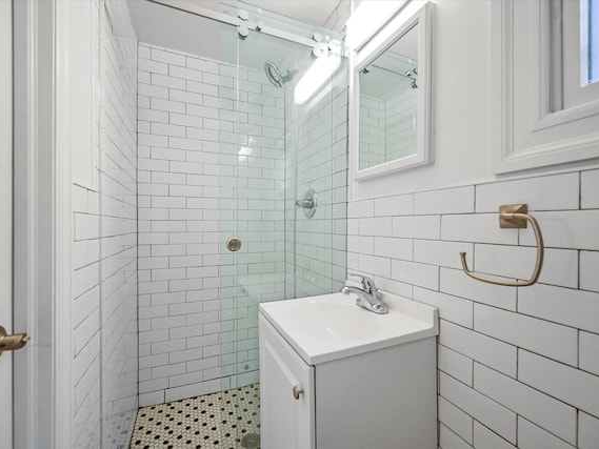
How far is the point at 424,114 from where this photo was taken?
3.02ft

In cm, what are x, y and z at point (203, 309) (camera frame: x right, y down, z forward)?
(-77, 68, 200)

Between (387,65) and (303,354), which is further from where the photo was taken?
(387,65)

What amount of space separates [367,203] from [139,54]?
1.98 metres

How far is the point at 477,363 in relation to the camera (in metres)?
0.77

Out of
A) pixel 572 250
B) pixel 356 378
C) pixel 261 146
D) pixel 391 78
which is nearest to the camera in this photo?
pixel 572 250

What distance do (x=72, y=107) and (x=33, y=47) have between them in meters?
0.16

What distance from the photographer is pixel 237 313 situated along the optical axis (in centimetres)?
138

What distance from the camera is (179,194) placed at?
1.95m

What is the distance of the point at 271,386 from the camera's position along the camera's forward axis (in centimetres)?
100

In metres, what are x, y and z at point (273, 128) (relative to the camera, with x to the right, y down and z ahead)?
(-0.15, -0.53, 1.39)

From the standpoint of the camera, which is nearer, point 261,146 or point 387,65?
point 387,65

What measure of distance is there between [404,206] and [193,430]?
6.24ft

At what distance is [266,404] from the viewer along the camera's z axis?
3.42 feet

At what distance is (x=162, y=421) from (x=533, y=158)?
2.40 m

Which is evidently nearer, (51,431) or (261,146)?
(51,431)

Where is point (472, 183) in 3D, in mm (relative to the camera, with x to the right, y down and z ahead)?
(537, -128, 783)

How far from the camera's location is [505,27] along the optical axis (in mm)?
685

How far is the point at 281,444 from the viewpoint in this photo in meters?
0.90

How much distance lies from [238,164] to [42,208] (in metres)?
0.82

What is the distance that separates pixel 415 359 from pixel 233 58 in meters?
1.59

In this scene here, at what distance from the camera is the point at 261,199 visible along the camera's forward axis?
137 centimetres

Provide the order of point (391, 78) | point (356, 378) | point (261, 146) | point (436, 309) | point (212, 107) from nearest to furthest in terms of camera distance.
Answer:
1. point (356, 378)
2. point (436, 309)
3. point (391, 78)
4. point (261, 146)
5. point (212, 107)
